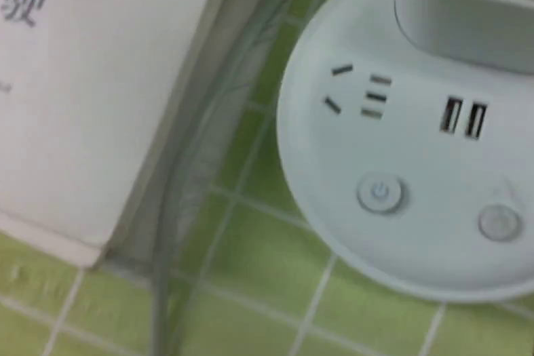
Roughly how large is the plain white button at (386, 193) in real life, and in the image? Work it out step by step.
Actual size ≈ 1.5 cm
Opposite edges: (357, 193), (402, 193)
Size in the image = 402 - 357 = 45 px
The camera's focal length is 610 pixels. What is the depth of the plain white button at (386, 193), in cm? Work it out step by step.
Depth = focal length · actual size / size in the image = 610 · 1.5 / 45 = 20.3 cm
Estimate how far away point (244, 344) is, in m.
0.246
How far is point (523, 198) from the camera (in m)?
0.210
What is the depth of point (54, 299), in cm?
25.3
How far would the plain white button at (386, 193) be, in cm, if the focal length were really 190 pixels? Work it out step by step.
Depth = focal length · actual size / size in the image = 190 · 1.5 / 45 = 6.3 cm
